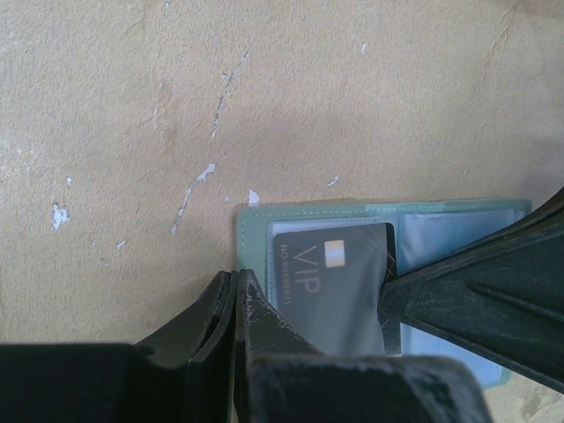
Compute the depth of the spot at (216, 103) in camera coordinates. A rough figure will do. About 6 in.
Find the distance between the spot at (427, 171) and the camera. A rough figure will do. About 7 in.
Give the depth of the spot at (109, 134) relative to the camera. A rough figure will do. About 5 in.
How far do you reckon the spot at (314, 70) is from the spot at (109, 134)? A rough figure will do. About 3 in.
What's the camera depth reading for the spot at (233, 263)? A rough figure will do. About 6 in.
How far away from the viewer does the spot at (314, 70) sit? A rough figure will do. About 6 in.
How far away from the viewer does the spot at (401, 63) sit? A rough figure will do. About 7 in.
If you stretched a string from the spot at (401, 63) straight to the spot at (216, 103), how long would it be? A rough figure will do. About 3 in.
